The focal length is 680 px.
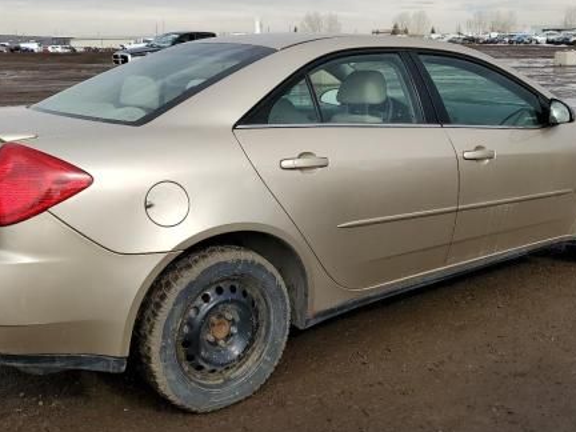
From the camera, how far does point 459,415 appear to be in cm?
295

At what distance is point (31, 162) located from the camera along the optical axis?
2.51 meters

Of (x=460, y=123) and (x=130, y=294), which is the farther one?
(x=460, y=123)

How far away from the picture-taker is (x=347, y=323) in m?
3.89

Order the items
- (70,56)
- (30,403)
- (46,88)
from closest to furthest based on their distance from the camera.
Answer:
1. (30,403)
2. (46,88)
3. (70,56)

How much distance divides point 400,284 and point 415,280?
110mm

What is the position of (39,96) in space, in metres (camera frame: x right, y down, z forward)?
(-6.27, -3.01, 16.93)

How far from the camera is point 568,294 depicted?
4.36m

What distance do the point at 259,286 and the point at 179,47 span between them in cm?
170

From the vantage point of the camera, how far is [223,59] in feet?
10.9

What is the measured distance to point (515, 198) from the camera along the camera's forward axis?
401 centimetres

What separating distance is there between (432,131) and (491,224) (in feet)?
2.34

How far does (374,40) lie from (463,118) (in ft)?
2.21

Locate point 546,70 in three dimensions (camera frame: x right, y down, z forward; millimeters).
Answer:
(11381, -6449, 30075)

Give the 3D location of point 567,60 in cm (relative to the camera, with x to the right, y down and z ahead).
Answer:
(1403, -781, 3424)

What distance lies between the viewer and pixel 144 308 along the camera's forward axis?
2737 mm

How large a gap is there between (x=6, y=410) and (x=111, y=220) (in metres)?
1.05

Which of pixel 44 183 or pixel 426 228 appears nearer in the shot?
pixel 44 183

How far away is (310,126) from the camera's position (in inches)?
124

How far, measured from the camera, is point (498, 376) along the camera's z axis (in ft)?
10.8

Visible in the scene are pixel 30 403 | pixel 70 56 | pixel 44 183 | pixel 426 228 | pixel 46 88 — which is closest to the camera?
pixel 44 183

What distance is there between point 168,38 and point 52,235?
27955mm
